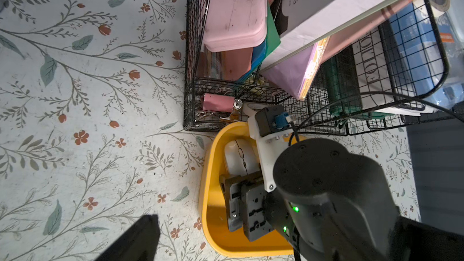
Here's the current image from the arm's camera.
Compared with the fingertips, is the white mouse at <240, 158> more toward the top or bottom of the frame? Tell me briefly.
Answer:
The white mouse at <240, 158> is closer to the top edge than the fingertips.
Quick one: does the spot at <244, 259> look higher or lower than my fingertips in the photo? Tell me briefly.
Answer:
In the photo, the spot at <244, 259> appears lower than the fingertips.
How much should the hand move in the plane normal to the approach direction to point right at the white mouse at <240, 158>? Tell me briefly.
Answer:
Go 0.5 cm right and 9.2 cm down.
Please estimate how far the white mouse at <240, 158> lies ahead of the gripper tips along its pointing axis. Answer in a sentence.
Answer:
Only counting the approach direction, the white mouse at <240, 158> is forward of the fingertip plane by 16.0 cm.
